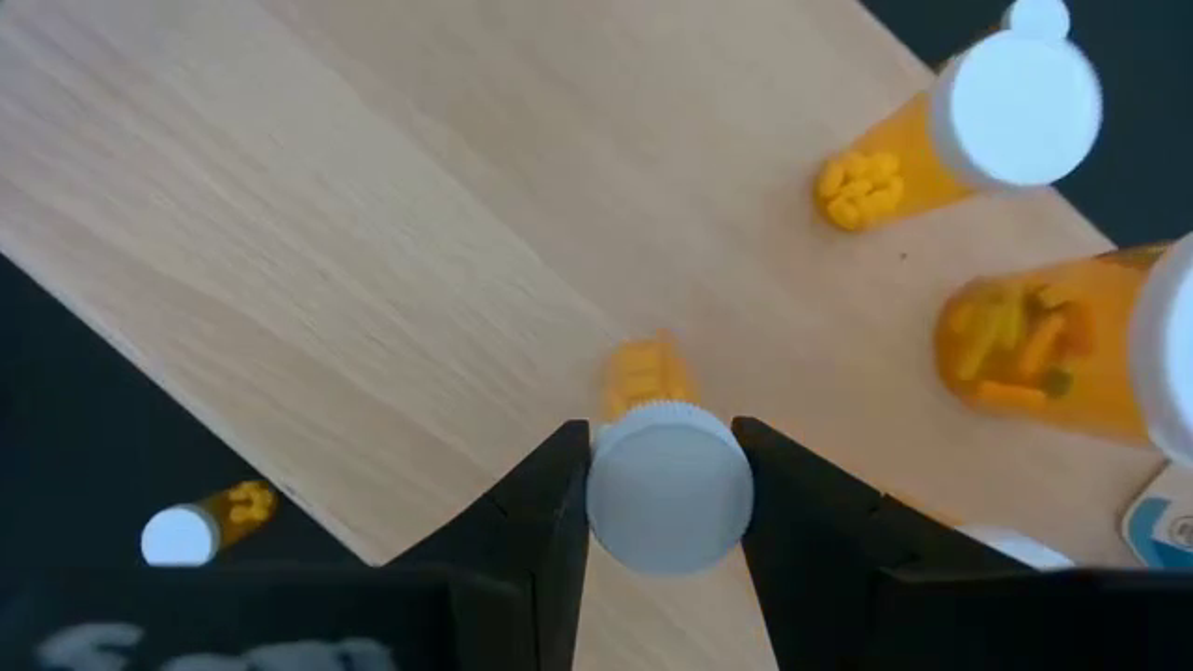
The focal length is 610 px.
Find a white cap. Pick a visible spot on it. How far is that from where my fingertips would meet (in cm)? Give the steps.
Where the fingertips would meet: at (657, 442), depth ≈ 10.9 cm
White cap: at (668, 476), depth ≈ 9.2 cm
Ahead = object depth - fingertip depth = 9.2 - 10.9 = -1.7 cm
Right of the fingertips ≈ 0.0 cm
Down from the fingertips ≈ 0.2 cm
Total distance = √(ahead² + right² + down²) = √((-1.7)² + 0.0² + 0.2²) = 1.7 cm
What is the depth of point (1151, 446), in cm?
10.8
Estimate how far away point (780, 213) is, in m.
0.159
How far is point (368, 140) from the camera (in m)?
0.153
